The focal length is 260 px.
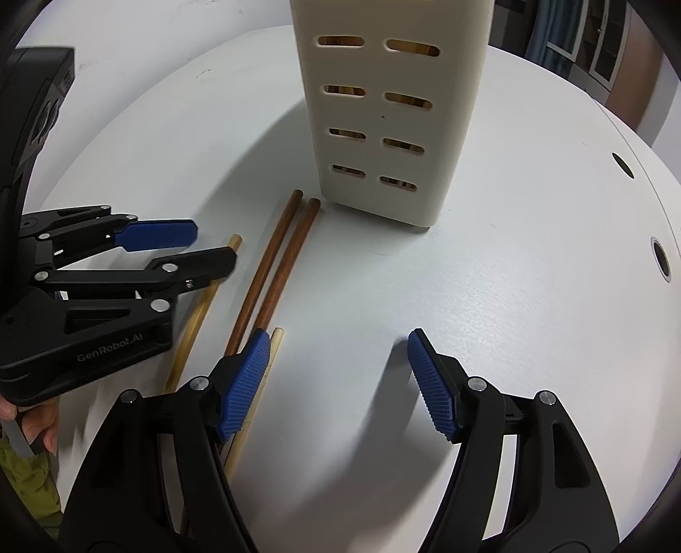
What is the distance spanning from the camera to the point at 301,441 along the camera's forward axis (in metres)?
0.103

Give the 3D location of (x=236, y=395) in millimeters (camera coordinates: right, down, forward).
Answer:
(-32, 40, 72)

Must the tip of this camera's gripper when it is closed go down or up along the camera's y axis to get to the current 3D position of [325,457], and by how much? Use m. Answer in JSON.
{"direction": "down", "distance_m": 0.050}

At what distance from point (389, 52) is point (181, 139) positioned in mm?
260

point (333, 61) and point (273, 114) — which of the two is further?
point (273, 114)

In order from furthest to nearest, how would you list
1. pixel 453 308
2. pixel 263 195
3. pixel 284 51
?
1. pixel 284 51
2. pixel 263 195
3. pixel 453 308

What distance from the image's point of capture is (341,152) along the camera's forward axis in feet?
0.394

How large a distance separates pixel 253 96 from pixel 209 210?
0.188 m

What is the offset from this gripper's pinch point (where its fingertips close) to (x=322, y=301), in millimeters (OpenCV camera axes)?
(-9, -20, 5)

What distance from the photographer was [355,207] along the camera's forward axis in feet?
0.501

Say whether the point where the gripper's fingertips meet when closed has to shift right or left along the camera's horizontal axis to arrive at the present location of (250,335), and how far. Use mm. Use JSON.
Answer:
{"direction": "left", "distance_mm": 46}

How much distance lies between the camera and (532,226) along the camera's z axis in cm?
15.2

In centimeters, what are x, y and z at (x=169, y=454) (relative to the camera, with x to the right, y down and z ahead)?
(-9.2, 10.0, 9.3)

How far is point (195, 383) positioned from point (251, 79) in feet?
1.279

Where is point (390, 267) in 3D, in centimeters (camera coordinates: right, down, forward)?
(2.9, -0.2, 14.2)

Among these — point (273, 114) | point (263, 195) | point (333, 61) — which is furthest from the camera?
point (273, 114)

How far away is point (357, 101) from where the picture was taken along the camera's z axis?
0.091 m

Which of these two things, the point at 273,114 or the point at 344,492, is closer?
the point at 344,492

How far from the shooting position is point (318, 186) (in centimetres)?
17.2

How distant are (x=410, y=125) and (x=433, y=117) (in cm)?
1.1

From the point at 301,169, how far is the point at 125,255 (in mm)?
157

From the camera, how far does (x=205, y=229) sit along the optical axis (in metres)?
0.162

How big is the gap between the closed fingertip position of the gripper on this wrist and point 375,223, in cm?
7.3

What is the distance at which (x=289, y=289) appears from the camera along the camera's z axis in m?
0.139

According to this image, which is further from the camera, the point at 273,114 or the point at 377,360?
the point at 273,114

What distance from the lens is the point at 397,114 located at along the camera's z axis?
90mm

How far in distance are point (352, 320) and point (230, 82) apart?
1.284 feet
